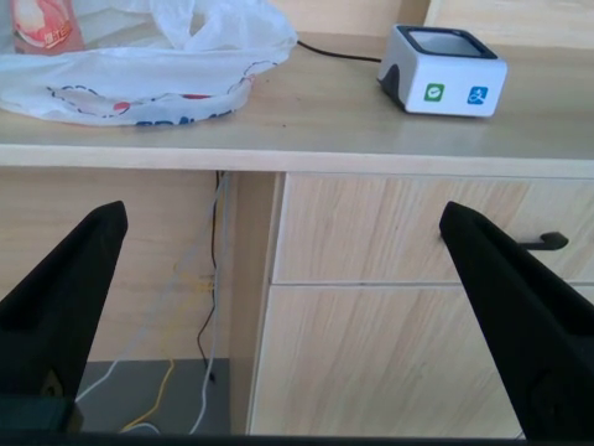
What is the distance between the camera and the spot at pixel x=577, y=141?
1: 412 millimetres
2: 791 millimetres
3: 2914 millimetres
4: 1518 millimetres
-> 1
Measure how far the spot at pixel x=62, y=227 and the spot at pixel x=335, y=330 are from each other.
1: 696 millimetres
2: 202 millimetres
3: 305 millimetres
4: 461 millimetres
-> 1
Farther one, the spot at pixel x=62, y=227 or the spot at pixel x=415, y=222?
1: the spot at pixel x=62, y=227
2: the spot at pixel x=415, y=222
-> 1
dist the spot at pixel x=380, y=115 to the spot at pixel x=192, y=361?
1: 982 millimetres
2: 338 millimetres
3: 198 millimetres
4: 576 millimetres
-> 1
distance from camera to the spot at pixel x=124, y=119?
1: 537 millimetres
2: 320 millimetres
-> 2
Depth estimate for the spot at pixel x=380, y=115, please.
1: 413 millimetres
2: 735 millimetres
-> 1
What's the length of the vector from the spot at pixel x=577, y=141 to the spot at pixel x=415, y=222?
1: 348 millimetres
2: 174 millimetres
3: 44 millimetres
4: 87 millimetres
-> 2
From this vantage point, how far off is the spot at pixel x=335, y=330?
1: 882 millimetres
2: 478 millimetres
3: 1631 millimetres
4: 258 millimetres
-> 2
